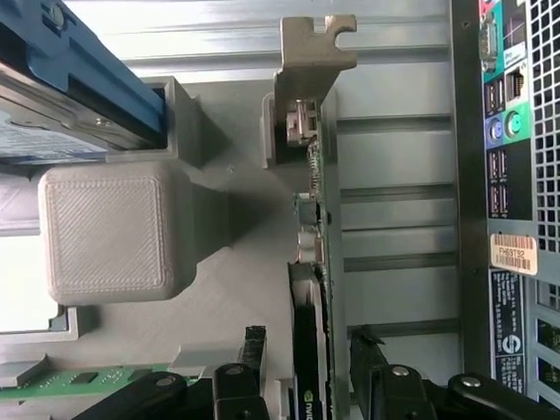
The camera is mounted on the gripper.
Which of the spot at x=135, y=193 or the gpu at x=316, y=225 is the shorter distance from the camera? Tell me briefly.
the spot at x=135, y=193
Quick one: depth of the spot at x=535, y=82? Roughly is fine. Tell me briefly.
Looks like 0.16 meters.
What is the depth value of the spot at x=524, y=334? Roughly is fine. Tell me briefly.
0.21 meters.
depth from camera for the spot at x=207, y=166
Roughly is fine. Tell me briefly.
0.22 meters from the camera.
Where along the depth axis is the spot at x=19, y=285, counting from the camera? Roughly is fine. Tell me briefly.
Its depth is about 0.20 meters.
